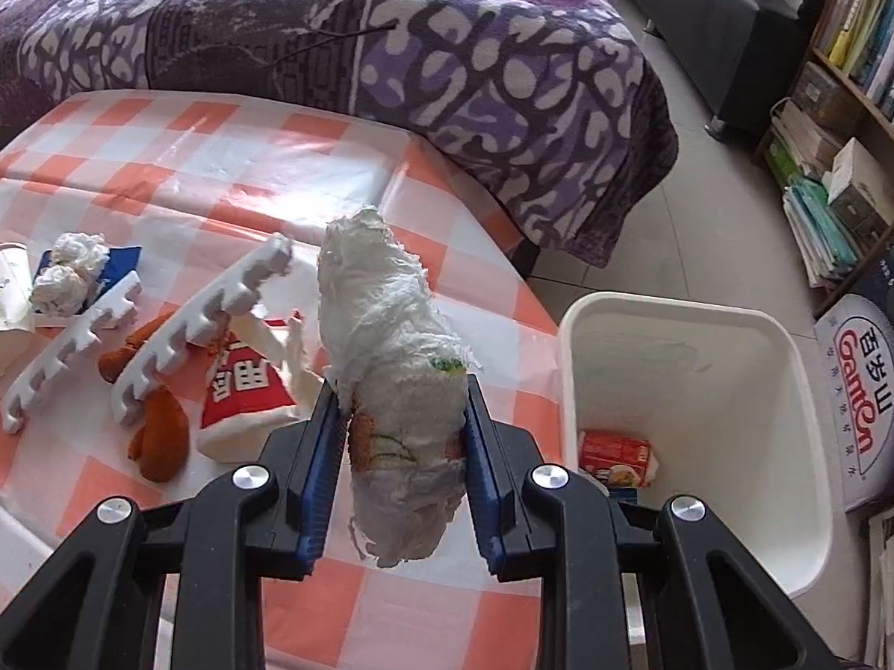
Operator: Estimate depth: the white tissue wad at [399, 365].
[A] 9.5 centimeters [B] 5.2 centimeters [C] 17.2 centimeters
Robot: [A]
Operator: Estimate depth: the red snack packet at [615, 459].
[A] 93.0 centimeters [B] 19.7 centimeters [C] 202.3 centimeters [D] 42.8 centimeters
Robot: [D]
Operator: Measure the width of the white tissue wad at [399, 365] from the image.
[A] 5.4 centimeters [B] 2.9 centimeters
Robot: [B]
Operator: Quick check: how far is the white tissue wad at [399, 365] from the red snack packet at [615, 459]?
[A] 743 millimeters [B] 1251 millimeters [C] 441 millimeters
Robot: [C]
